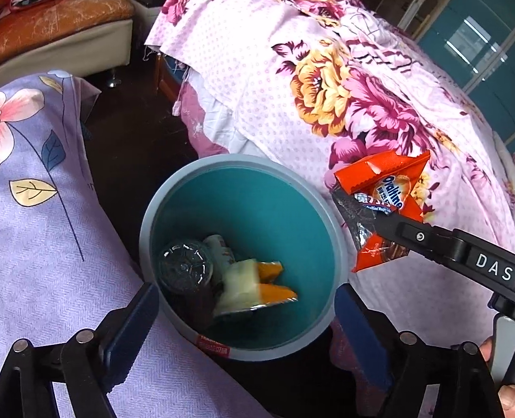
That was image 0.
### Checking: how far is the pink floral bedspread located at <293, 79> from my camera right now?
314 millimetres

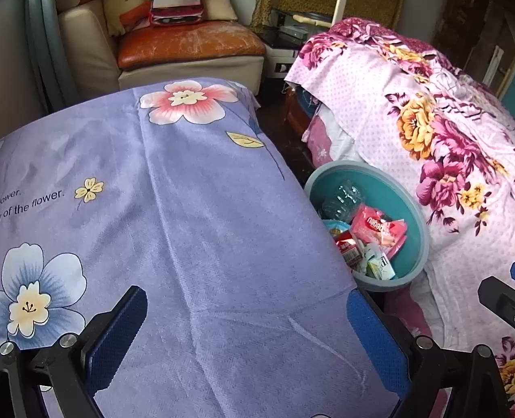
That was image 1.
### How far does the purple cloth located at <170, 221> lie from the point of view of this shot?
243 millimetres

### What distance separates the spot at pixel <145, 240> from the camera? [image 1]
227 millimetres

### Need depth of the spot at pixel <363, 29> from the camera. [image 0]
327 millimetres

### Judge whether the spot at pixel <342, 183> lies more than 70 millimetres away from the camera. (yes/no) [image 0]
yes

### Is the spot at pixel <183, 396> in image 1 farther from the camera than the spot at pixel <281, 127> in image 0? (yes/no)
no

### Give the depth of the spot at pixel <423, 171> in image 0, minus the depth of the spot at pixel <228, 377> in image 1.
93 millimetres

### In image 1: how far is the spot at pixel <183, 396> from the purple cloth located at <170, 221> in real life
167 millimetres

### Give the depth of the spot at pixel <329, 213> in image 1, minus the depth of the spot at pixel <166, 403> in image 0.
337 millimetres

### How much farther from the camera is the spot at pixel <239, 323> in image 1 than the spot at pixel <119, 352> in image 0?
129 millimetres

